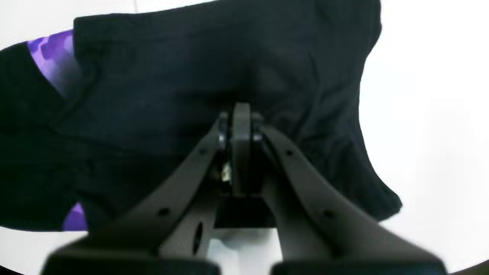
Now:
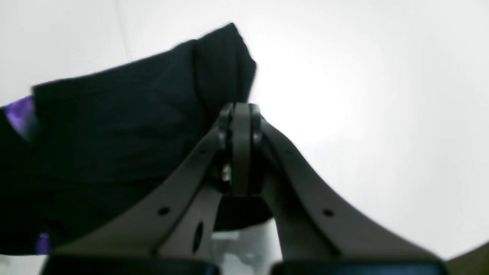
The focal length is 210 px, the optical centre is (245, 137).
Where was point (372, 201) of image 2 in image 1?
[406, 208]
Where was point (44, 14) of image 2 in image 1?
out of view
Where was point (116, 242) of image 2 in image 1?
on the gripper
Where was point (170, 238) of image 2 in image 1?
on the gripper
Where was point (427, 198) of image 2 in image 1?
[468, 213]
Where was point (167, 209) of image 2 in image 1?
on the gripper
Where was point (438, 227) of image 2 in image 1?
[473, 245]
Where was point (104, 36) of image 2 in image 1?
out of view
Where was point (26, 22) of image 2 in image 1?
out of view
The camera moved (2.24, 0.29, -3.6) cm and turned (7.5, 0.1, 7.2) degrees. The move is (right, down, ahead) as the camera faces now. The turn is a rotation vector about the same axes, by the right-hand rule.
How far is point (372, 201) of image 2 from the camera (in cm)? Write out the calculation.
Match in image 1: (406, 208)
Lens distortion: small
With the camera's turn undone = (406, 208) rotated by (-7.5, -0.1, -7.2) degrees = (423, 218)
Disparity in x = 423 - 372 = 51 px
Pixels from centre = 423 - 245 = 178 px
Depth = (focal length * move right - pixels from centre * move ahead) / disparity = (210 * 2.24 - 178 * (-3.6)) / 51 = (470.4 - (-640.8)) / 51 = 1111.2 / 51 = 21.8 cm
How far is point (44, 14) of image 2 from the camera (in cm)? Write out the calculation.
Match in image 1: out of view, so can't triangulate
Estimated depth ≈ 20.9 cm
